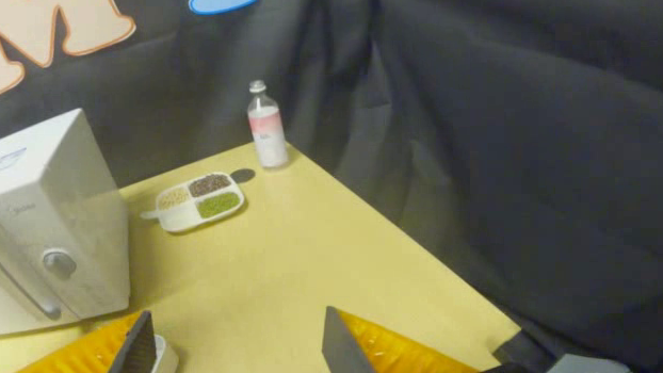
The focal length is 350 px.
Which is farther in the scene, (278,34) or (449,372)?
(278,34)

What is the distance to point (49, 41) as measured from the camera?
430 millimetres

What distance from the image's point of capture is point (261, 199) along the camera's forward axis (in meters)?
0.593

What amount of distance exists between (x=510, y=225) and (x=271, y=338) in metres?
0.732

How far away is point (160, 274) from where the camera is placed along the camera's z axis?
1.449 feet

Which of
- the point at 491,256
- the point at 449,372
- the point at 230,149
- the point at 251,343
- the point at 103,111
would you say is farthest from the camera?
the point at 491,256

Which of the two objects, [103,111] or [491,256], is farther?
[491,256]

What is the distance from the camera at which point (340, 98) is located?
0.890 metres

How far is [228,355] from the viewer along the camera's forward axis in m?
0.325

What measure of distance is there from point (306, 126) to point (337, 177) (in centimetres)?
22.7

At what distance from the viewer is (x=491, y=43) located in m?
0.650

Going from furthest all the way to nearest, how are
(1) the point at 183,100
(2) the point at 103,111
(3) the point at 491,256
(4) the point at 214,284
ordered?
(3) the point at 491,256, (1) the point at 183,100, (2) the point at 103,111, (4) the point at 214,284

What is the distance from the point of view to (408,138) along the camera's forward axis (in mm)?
975

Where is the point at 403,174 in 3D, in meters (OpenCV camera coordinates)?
(0.221, -0.040, 1.027)

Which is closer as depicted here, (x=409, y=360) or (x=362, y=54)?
(x=409, y=360)

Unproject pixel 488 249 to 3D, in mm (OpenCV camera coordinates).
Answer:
(471, 202, 909)

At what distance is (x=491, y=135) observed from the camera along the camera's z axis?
76.9 centimetres

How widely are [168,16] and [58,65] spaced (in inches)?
10.04

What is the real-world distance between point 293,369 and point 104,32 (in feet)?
2.323

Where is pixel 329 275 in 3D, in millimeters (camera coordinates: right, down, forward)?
(2, 128, 427)

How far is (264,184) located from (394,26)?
0.580 meters

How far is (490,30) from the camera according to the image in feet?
2.079
